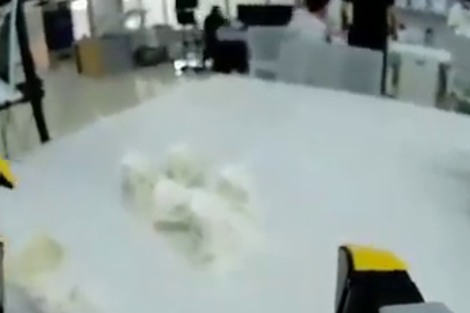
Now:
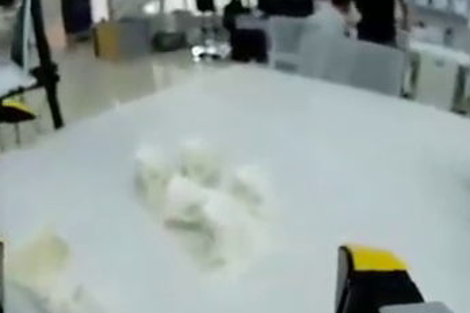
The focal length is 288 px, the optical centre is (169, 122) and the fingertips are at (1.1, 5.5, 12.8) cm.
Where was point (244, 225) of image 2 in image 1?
[231, 222]
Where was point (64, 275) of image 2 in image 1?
[59, 276]
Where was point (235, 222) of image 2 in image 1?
[221, 219]
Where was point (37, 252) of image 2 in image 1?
[32, 254]
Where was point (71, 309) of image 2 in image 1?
[66, 310]
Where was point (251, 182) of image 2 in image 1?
[236, 181]
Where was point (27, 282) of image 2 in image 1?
[24, 283]
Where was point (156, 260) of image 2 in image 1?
[147, 261]
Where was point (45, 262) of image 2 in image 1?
[40, 263]
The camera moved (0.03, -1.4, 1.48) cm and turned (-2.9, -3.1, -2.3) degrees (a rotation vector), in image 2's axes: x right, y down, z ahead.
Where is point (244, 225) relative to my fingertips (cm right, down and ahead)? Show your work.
Same point in image 1: (231, 222)
Lens distortion: too large to triangulate
Depth by eye ≈ 28.5 cm
Right of the camera ≈ 8.0 cm
Down from the camera ≈ 10.9 cm
From the fingertips = (right, down, depth) − fingertips = (8.0, 10.9, 28.5) − (1.1, 5.5, 12.8) = (6.9, 5.4, 15.7) cm
Would the fingertips close on that exact spot? no
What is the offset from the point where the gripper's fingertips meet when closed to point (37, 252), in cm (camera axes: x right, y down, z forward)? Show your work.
Same point in image 1: (32, 254)
Lens distortion: large, but it mostly cancels out here
Corrected for the turn = (32, 254) rotated by (2.9, 3.1, 2.3) degrees = (49, 229)
Parallax in y = 229 − 252 = -23 px
Pixels from centre = 229 − 122 = 107 px
Depth = (focal length × move down − pixels from centre × move ahead) / parallax = (288 × (-1.4) − 107 × 1.48) / (-23) = (-403.2 − 158.36) / (-23) = -561.56 / (-23) = 24.4 cm
Right of the camera ≈ -13.2 cm
Down from the camera ≈ 13.0 cm
From the fingertips = (right, down, depth) − fingertips = (-13.2, 13.0, 24.4) − (1.1, 5.5, 12.8) = (-14.3, 7.5, 11.6) cm
Would the fingertips close on that exact spot? no
